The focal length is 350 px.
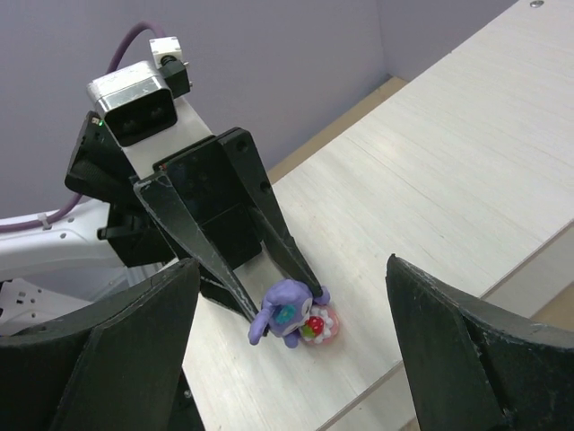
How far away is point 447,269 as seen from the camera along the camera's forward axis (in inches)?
9.77

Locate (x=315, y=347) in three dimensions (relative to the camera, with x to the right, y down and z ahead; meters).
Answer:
(0.015, 0.090, 0.251)

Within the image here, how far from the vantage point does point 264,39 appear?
69.9 cm

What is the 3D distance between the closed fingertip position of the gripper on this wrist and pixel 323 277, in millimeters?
134

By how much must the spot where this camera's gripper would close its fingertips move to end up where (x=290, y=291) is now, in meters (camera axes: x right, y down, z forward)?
(-0.001, 0.023, 0.056)

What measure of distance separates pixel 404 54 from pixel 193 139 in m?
0.748

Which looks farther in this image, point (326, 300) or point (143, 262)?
point (143, 262)

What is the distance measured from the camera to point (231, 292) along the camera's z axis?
22.0cm

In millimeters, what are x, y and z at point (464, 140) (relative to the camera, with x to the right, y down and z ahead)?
(147, -70, 304)

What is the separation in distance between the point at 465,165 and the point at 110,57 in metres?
0.576

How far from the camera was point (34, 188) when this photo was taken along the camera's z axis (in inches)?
25.04

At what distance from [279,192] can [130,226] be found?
0.147 metres

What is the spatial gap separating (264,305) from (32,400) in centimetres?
14.8

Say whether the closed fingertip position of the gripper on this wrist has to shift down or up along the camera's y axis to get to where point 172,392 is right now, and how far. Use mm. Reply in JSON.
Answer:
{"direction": "down", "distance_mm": 40}

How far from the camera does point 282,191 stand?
34.3cm

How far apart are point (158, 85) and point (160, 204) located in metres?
0.070

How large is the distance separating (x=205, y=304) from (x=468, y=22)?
2.180 feet

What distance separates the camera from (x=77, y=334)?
6.9cm

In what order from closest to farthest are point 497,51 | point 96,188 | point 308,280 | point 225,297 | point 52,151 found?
point 308,280 → point 225,297 → point 96,188 → point 497,51 → point 52,151

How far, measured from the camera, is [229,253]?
28.0 cm

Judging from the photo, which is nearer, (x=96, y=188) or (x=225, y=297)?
(x=225, y=297)

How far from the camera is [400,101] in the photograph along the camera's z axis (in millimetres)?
356

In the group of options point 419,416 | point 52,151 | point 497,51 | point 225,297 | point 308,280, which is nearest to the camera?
point 419,416

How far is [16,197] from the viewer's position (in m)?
0.630

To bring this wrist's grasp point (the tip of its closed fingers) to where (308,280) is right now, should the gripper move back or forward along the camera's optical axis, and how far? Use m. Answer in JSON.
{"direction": "forward", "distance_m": 0.077}

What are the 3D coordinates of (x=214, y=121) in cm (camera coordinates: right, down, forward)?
(-16.9, -21.1, 75.0)

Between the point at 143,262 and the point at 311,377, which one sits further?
the point at 143,262
